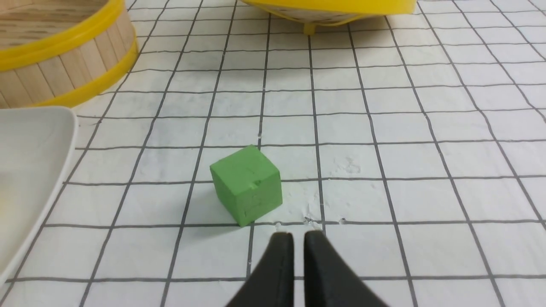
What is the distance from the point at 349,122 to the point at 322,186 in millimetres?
81

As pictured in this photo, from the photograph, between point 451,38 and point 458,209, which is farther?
point 451,38

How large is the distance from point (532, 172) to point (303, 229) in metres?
0.180

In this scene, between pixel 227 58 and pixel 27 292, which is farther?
pixel 227 58

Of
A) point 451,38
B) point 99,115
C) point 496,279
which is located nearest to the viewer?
point 496,279

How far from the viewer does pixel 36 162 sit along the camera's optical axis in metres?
0.310

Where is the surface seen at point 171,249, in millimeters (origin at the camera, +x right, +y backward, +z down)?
(-72, -254, 58)

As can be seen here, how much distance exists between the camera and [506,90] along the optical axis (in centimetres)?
36.9

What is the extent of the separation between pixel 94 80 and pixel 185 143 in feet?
0.419

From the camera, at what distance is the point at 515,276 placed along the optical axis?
0.762ft

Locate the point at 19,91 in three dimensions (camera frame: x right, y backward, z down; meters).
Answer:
(-0.227, -0.338, -0.061)

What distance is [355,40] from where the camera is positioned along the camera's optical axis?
45.0 cm

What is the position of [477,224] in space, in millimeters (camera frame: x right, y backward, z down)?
(131, -260, 43)

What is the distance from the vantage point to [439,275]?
0.769 feet

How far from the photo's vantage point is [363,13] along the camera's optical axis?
0.380 m

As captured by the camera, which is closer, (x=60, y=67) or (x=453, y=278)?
(x=453, y=278)

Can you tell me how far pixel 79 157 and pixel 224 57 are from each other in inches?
7.50

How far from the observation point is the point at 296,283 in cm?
23.3

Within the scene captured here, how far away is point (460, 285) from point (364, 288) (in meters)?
0.177

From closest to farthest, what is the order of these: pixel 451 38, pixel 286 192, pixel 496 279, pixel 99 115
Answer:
pixel 496 279 → pixel 286 192 → pixel 99 115 → pixel 451 38

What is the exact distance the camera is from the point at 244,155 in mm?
263

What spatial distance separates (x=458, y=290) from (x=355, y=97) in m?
0.199

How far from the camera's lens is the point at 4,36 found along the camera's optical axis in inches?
16.71
